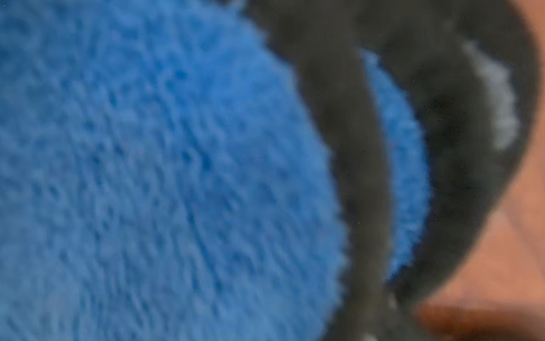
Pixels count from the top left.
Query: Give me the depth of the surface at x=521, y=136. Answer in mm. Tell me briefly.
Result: It's about 86 millimeters away.
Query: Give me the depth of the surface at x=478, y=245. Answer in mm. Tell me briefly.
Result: It's about 94 millimeters away.
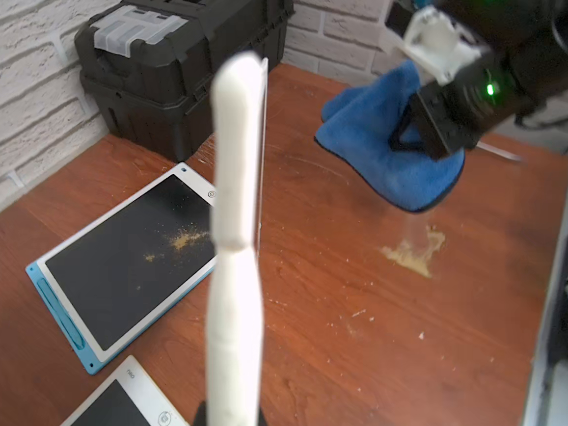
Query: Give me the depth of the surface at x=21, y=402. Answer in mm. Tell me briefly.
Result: It's about 310 millimeters away.
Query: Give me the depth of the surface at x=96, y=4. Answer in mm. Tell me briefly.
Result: It's about 525 millimeters away.
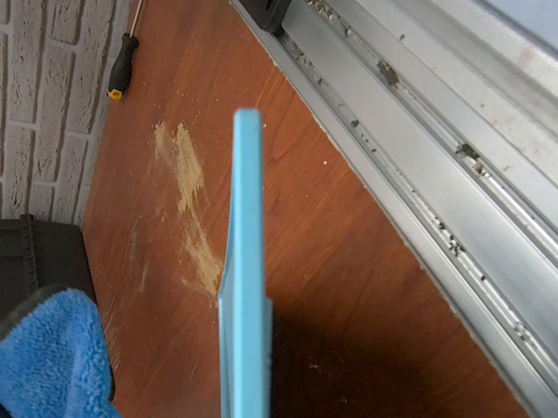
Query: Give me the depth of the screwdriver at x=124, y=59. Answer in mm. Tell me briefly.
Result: It's about 526 millimeters away.
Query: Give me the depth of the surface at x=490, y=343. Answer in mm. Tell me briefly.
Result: It's about 165 millimeters away.
